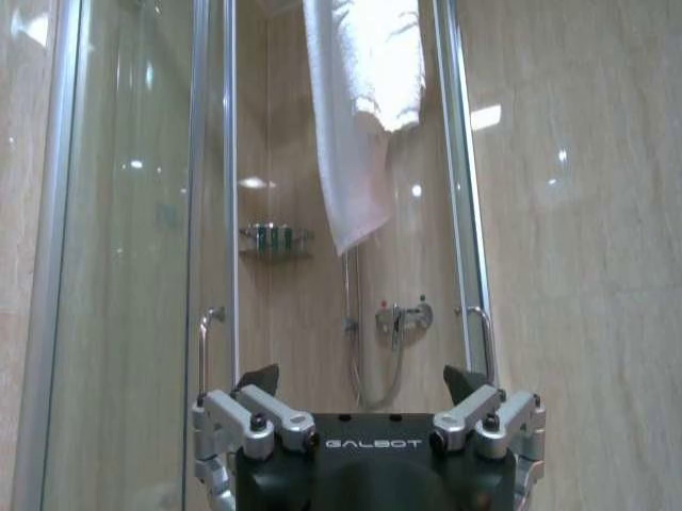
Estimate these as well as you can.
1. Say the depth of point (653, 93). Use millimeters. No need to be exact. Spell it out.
One thousand fifty-four millimetres.
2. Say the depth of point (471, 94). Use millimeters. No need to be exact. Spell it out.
One thousand two hundred thirty-seven millimetres.
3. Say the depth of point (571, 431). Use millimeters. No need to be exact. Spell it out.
Nine hundred ninety-seven millimetres.
